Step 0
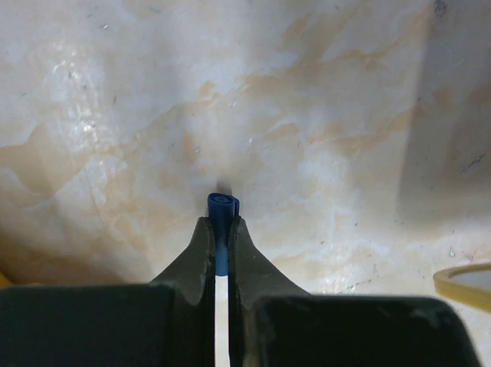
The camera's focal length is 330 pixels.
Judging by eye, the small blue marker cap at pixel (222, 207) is 14.3 centimeters from the camera.
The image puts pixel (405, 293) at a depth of 18.9 centimeters.
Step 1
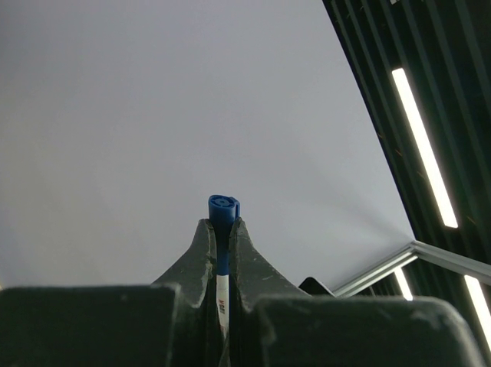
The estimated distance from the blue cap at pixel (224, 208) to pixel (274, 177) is 70.7 centimeters.
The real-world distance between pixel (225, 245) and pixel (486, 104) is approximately 250.4 centimeters.
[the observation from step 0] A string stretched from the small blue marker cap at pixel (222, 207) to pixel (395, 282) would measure 10.9 centimeters.
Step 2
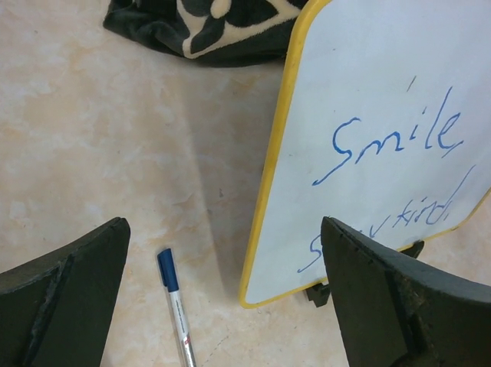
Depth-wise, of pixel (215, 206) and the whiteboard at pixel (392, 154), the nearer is the whiteboard at pixel (392, 154).
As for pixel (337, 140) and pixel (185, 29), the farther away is pixel (185, 29).
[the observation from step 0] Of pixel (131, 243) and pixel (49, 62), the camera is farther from pixel (131, 243).
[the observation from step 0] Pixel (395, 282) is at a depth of 18.4 centimeters.
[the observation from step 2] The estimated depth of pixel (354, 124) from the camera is 22.6 centimeters.
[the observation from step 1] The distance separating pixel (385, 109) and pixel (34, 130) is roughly 266.4 centimeters.
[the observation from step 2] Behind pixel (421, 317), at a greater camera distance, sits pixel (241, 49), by 30.2 centimeters.
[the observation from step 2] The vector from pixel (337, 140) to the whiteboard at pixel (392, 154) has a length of 7.0 centimeters.
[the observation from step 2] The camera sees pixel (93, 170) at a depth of 32.7 centimeters.
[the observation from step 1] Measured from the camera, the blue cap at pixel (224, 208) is 13.7 centimeters away.
